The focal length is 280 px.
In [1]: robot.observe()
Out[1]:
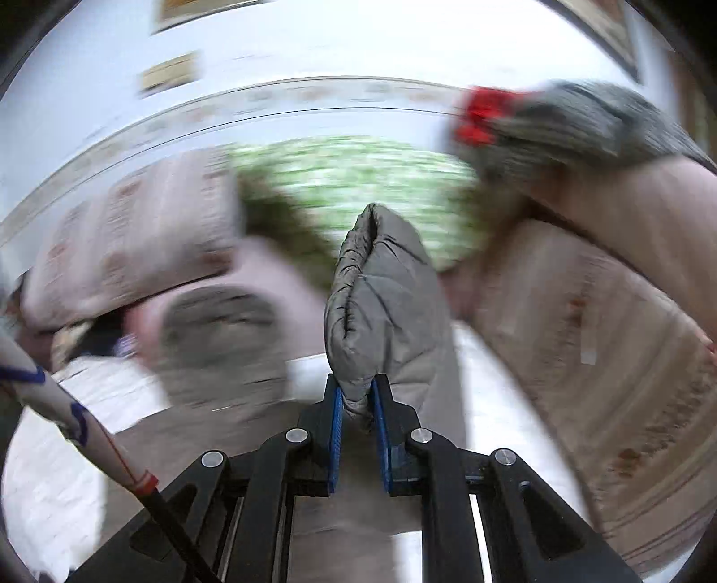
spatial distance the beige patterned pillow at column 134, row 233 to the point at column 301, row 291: 38 cm
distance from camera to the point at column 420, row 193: 48 cm
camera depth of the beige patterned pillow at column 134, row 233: 40 cm
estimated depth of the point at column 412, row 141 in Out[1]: 66 cm
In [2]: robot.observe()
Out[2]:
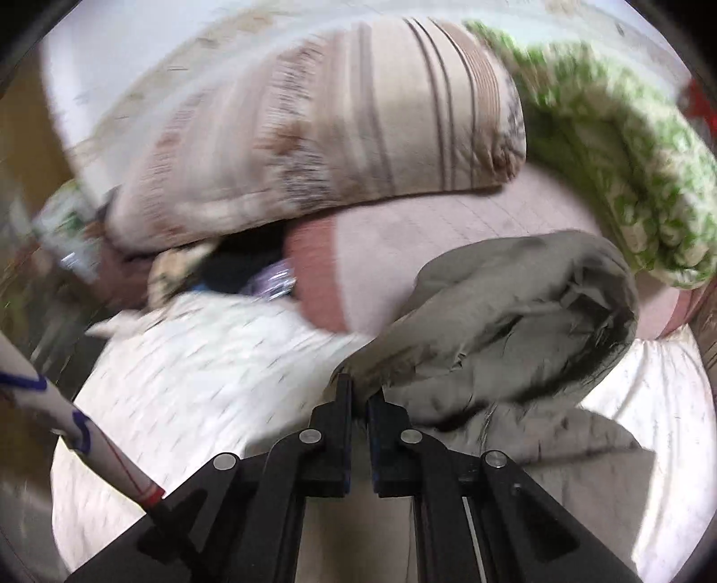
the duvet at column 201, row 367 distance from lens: 41 cm
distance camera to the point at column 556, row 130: 27 cm
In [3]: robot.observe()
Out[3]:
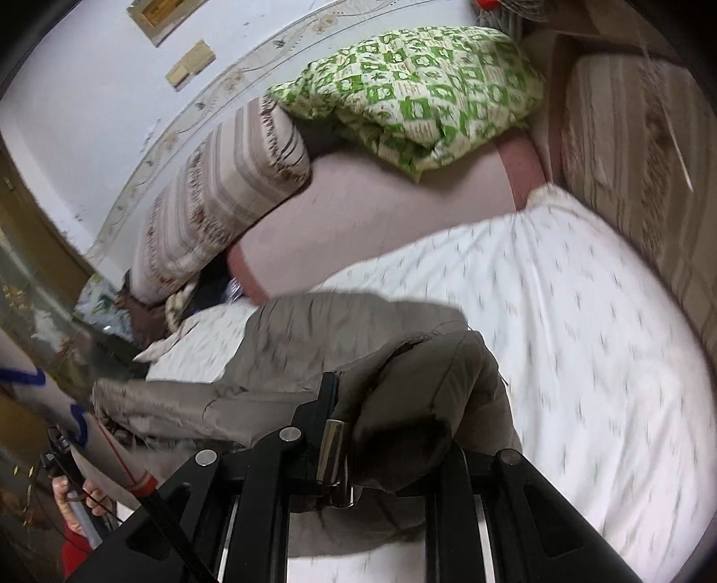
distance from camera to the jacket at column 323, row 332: 36 cm
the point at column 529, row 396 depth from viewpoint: 26 cm
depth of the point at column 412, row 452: 7 cm
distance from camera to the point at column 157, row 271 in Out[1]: 44 cm
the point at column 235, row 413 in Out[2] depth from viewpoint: 36 cm
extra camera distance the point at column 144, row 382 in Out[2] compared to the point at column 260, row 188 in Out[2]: 12 cm
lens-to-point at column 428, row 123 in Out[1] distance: 64 cm
